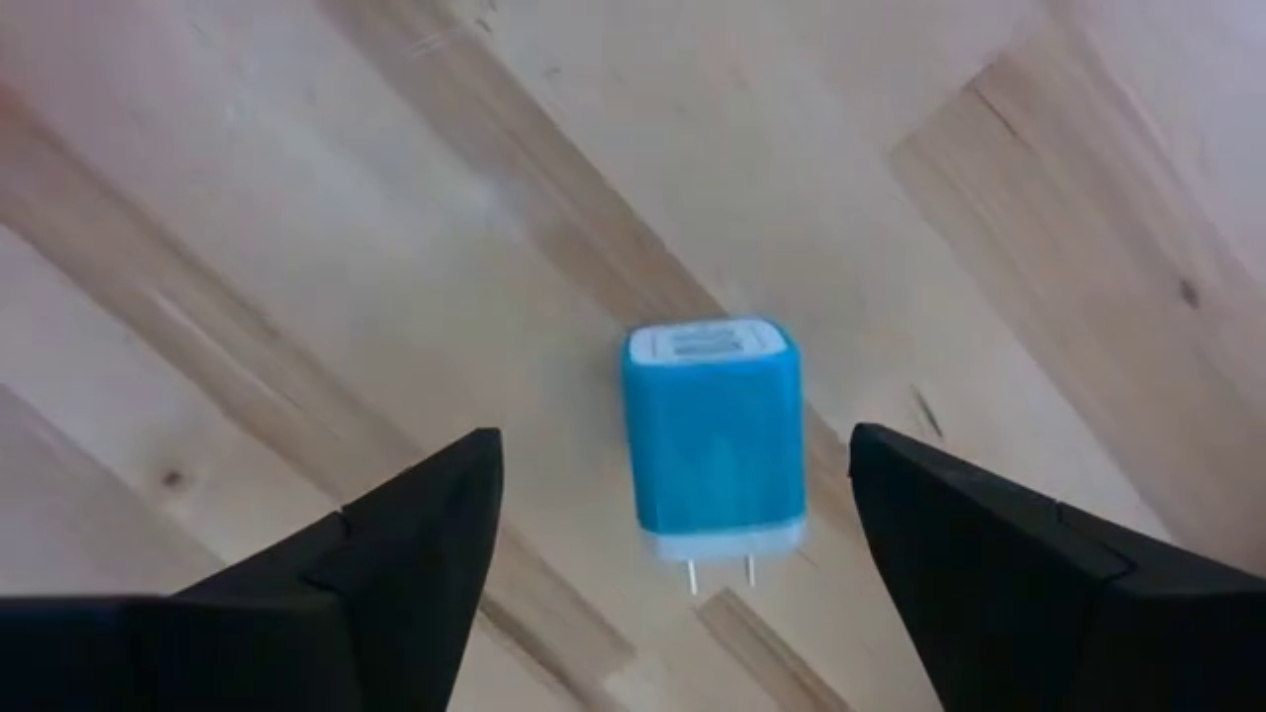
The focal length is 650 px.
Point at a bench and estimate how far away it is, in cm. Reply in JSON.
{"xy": [297, 236], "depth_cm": 13.9}
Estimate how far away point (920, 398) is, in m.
0.148
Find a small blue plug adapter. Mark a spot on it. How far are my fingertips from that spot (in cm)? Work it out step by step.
Where the fingertips would meet: at (691, 460), depth ≈ 10.9 cm
Small blue plug adapter: at (715, 430), depth ≈ 11.6 cm
Ahead = object depth − fingertip depth = 11.6 − 10.9 = 0.7 cm
Right of the fingertips ≈ 0.5 cm
Down from the fingertips ≈ -0.4 cm
Distance = √(ahead² + right² + down²) = √(0.7² + 0.5² + (-0.4)²) = 0.9 cm
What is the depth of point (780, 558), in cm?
15.9
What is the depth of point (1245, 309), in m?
0.141
